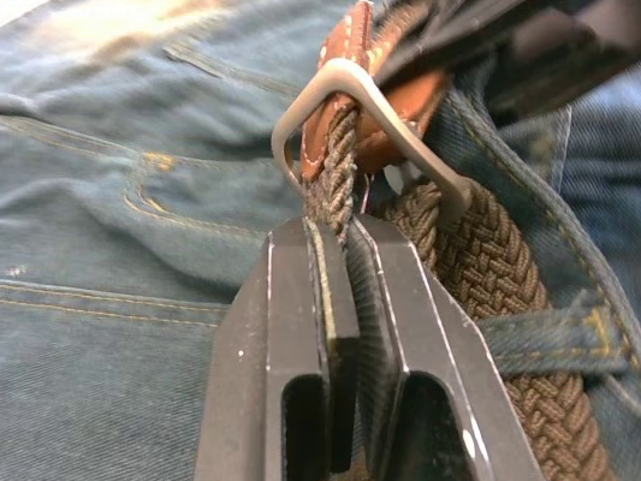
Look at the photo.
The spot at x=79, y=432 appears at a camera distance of 0.151 meters.
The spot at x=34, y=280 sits 0.193 meters from the camera.
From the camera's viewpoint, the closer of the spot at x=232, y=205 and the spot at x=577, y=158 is the spot at x=577, y=158.
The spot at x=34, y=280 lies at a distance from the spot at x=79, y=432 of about 0.076 meters.
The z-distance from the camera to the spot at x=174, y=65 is 0.278 meters.
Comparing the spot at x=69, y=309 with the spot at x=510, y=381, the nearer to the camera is the spot at x=510, y=381.
